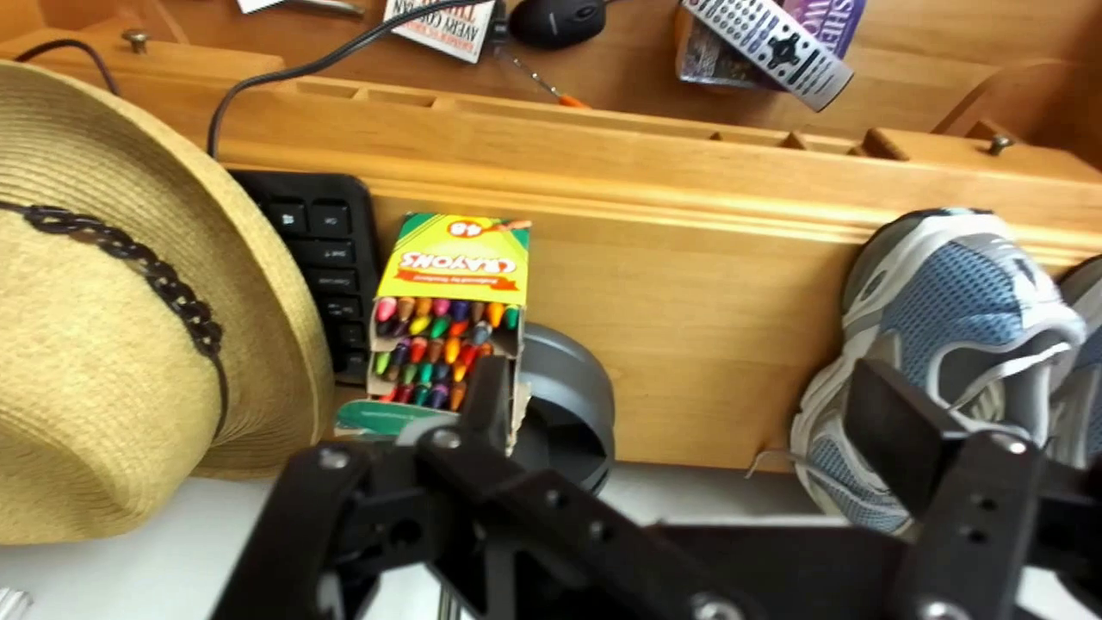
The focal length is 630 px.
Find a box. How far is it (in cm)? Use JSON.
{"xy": [457, 265], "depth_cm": 32.8}
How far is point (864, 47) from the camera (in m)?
0.730
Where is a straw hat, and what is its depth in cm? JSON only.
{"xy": [116, 423], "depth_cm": 30.1}
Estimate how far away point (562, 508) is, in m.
0.090
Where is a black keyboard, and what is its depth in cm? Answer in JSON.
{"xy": [315, 205], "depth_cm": 34.9}
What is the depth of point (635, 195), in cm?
38.2
